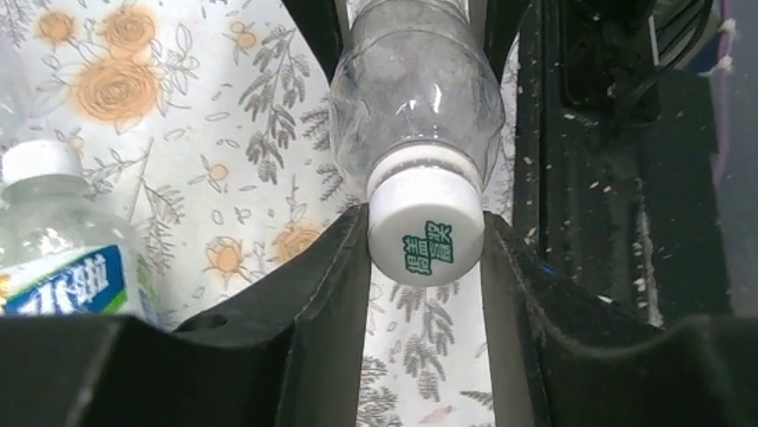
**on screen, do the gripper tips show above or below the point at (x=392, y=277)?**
above

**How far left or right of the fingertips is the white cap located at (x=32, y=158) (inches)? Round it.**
left by 7

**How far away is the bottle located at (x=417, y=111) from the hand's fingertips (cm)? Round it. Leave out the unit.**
3

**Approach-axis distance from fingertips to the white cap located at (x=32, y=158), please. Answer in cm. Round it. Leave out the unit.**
7

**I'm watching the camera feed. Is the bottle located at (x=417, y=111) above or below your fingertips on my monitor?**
above

